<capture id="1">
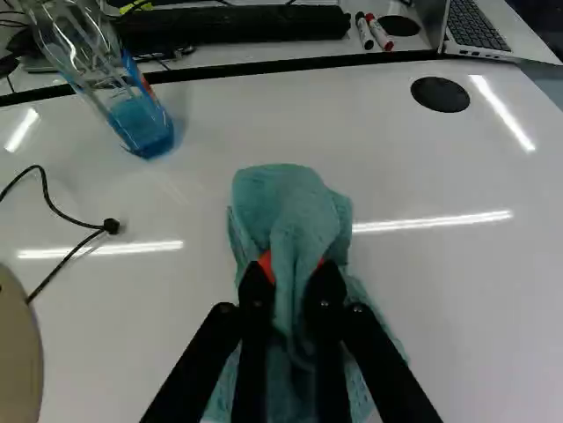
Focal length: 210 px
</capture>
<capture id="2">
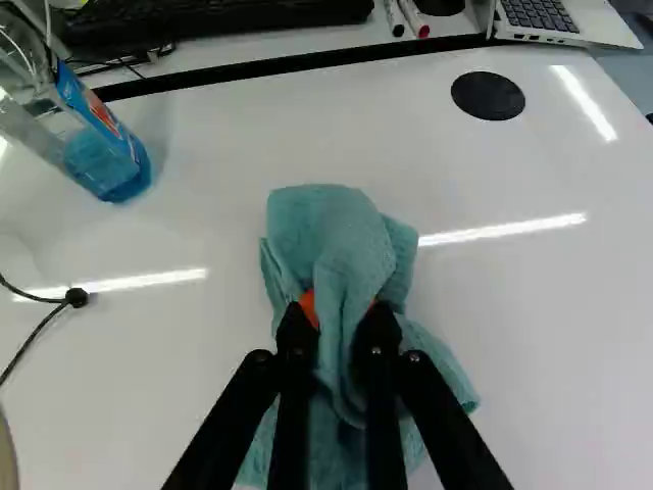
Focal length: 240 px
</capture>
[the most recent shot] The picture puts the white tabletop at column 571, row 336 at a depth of 0.197 m.
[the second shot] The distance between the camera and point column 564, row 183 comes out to 0.253 m.
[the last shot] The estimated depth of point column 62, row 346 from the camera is 0.203 m.
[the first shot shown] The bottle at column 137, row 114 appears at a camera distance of 0.235 m.
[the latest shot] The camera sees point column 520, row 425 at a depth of 0.175 m.
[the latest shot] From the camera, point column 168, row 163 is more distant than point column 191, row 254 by 0.043 m.
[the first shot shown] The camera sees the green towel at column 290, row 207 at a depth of 0.142 m.
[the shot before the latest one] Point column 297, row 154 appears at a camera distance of 0.280 m.
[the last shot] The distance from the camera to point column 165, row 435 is 0.176 m.
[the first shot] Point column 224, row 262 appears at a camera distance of 0.215 m.
